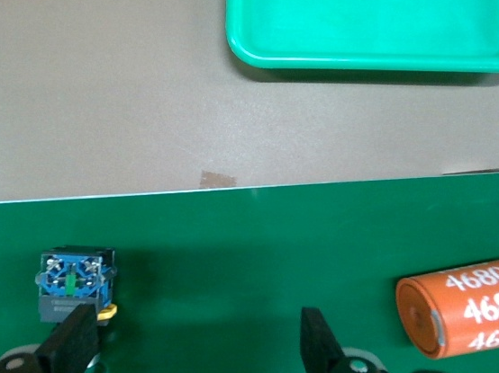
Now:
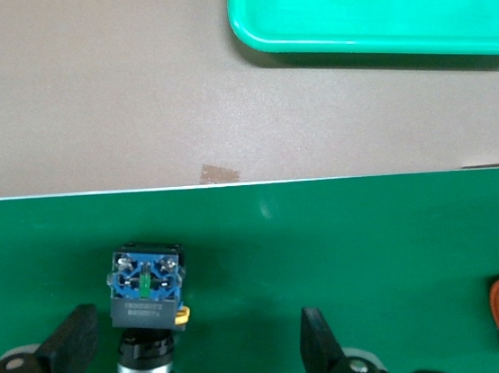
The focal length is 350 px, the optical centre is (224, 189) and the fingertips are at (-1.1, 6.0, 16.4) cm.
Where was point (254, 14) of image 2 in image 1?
[250, 33]
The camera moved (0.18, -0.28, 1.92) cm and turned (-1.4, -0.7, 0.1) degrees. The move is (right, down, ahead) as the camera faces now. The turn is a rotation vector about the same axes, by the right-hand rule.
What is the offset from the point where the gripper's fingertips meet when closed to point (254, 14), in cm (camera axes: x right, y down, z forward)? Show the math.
Match in image 1: (250, 33)
Lens distortion: small
Corrected for the turn = (250, 33) rotated by (1.4, 0.7, -0.1) degrees = (254, 22)
Disparity in y = 22 − 14 = 8 px, too small to triangulate
Depth by eye ≈ 25.9 cm
Right of the camera ≈ 2.2 cm
Down from the camera ≈ -13.1 cm
From the fingertips = (right, down, depth) − fingertips = (2.2, -13.1, 25.9) − (-1.1, 6.0, 16.4) = (3.3, -19.1, 9.5) cm
Between the fingers? no
